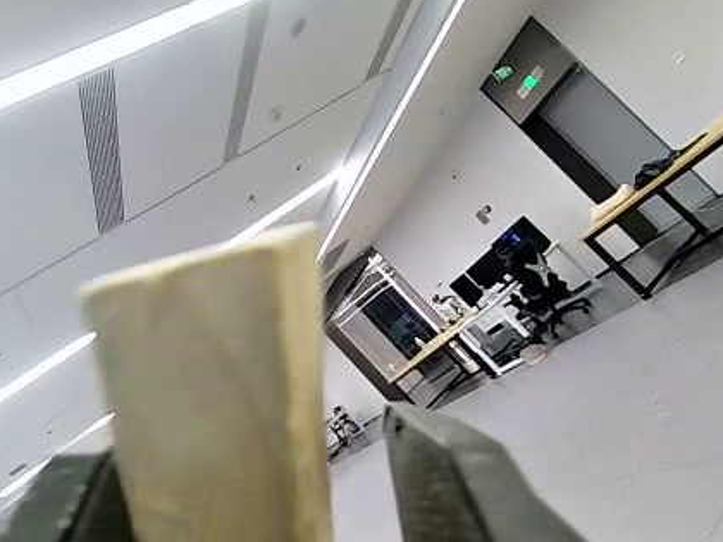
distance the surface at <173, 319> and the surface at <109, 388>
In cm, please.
1.6
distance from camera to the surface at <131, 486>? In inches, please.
2.6
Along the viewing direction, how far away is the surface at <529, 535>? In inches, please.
2.3
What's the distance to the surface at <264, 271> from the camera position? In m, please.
0.069
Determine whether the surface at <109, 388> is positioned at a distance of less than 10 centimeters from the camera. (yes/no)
Yes.
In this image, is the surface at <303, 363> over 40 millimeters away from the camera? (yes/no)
Yes.
